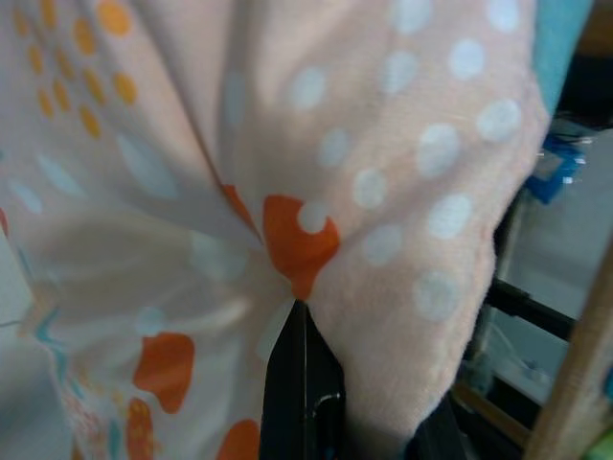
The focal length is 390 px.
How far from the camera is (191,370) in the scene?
12.4cm

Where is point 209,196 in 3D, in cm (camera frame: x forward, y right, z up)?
(10.3, -2.6, 0.7)

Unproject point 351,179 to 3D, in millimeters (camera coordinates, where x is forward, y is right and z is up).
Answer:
(70, 8, 8)

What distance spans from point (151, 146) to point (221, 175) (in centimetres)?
2.4

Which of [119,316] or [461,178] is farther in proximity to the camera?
[119,316]

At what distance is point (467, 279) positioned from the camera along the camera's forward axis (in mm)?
62

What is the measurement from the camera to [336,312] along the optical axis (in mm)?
71

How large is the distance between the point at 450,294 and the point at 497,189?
2.2cm

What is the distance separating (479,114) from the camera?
0.068 m

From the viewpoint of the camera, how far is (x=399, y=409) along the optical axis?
6.1 cm

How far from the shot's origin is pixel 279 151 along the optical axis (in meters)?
0.075

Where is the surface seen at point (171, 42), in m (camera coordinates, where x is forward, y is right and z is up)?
(0.088, -0.031, 0.041)

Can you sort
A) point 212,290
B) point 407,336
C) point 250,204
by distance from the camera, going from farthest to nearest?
point 212,290 > point 250,204 > point 407,336

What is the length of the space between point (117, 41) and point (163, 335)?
90 mm

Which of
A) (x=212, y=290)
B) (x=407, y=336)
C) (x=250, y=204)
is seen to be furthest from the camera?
(x=212, y=290)

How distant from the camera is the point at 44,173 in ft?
0.464

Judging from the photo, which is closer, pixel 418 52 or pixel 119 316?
pixel 418 52

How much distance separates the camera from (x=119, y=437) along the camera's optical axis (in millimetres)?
146

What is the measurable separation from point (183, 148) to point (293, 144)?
0.122 ft

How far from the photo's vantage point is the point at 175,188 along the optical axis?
107 millimetres

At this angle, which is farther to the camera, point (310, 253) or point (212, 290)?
point (212, 290)

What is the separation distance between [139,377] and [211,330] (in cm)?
3.9
